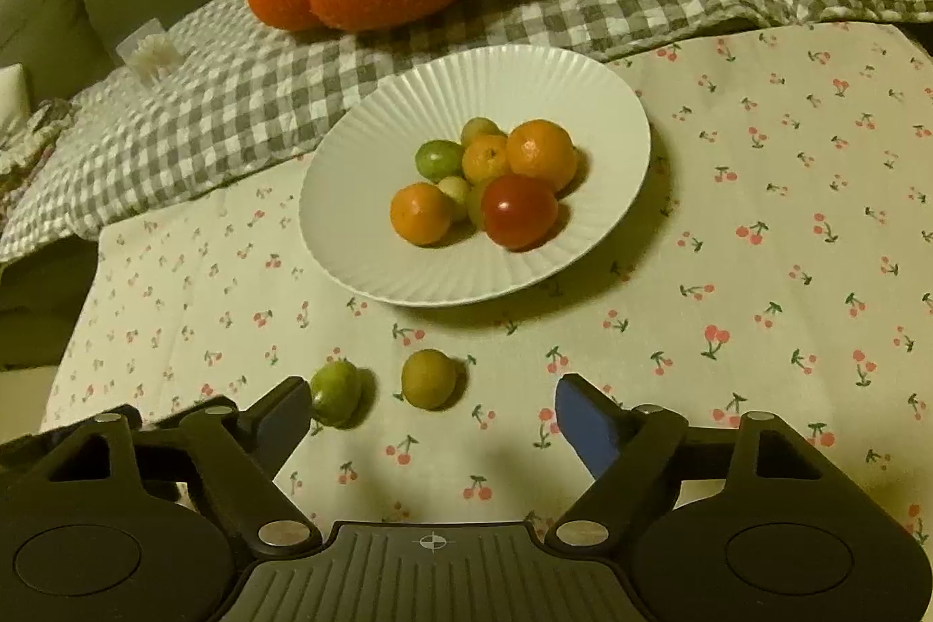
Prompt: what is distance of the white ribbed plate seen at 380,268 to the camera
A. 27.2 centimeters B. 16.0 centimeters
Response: A

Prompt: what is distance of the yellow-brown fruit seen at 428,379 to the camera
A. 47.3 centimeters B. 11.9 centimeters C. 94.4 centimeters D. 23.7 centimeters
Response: D

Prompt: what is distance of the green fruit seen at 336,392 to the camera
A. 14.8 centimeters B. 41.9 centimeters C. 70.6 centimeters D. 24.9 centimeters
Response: D

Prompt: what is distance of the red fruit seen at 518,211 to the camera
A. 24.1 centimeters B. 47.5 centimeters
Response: A

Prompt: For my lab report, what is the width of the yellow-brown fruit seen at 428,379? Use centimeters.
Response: 2.7 centimeters

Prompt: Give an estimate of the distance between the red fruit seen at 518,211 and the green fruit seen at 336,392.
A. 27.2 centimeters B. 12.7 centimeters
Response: B

